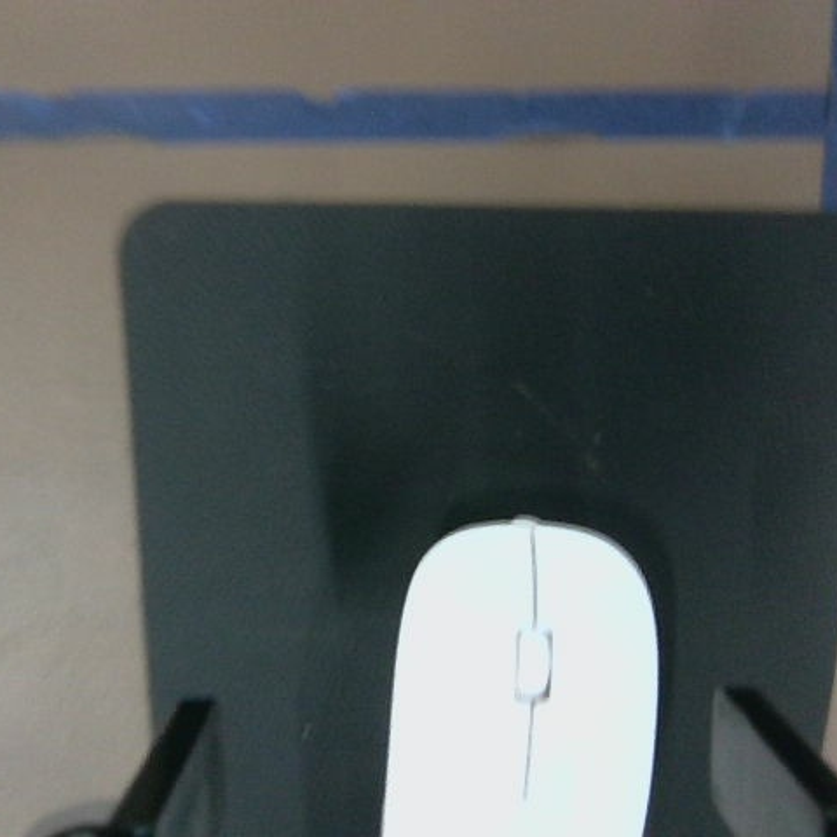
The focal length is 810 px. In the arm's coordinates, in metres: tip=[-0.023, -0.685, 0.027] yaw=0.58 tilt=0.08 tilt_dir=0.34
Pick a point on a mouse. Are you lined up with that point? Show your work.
Mouse: pixel (525, 698)
Where the gripper would land: (458, 698)
Gap right in the picture ≈ 0.013 m
Gap up in the picture ≈ 0.000 m
Picture right, in the arm's axes = (cos(yaw), sin(yaw)) = (cos(0.58), sin(0.58)) = (0.836, 0.548)
Picture up, in the arm's axes = (-sin(yaw), cos(yaw)) = (-0.548, 0.836)
Move = gap right * picture right + gap up * picture up = 0.013 * (0.836, 0.548) + 0.000 * (-0.548, 0.836) = (0.011, 0.007) m
New position = tip + move = (-0.023, -0.685) + (0.011, 0.007) = (-0.012, -0.678) m
Length of the move = sqrt(0.011^2 + 0.007^2) = 0.013 m
Lined up (within 0.02 m)? 0.013 < 0.02, so yes
